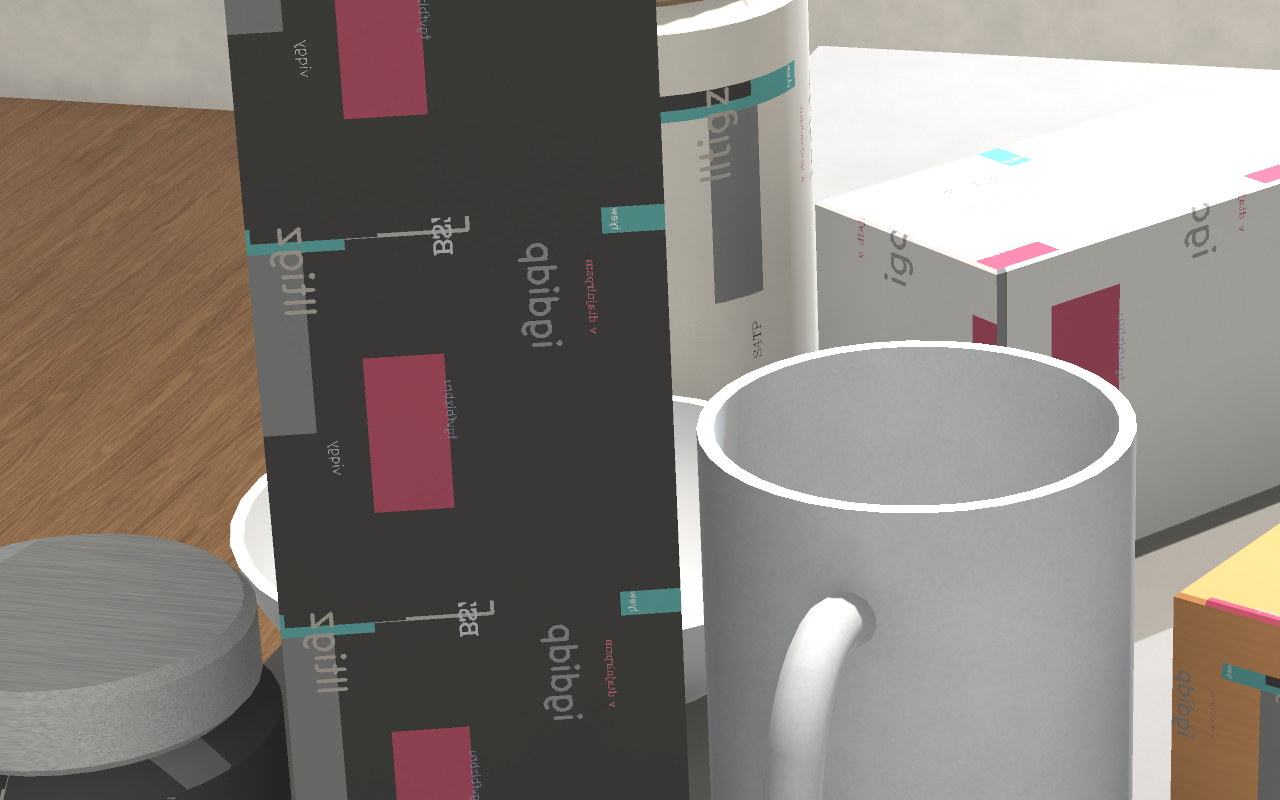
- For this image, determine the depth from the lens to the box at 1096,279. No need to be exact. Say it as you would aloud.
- Eighty-one centimetres.
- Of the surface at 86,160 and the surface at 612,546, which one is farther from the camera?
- The surface at 86,160.
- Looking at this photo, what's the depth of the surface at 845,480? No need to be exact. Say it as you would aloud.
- Sixty-nine centimetres.
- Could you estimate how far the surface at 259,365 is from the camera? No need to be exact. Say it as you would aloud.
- Forty-eight centimetres.
